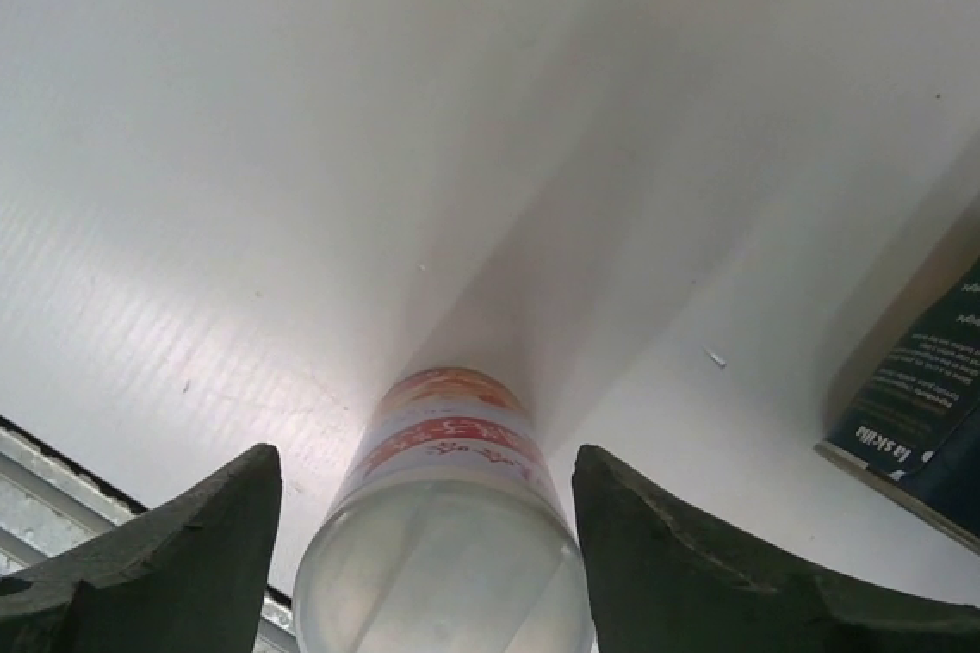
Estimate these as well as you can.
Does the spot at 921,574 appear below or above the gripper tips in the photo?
below

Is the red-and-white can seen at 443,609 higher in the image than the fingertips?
no

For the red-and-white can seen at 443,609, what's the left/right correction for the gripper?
4 millimeters right

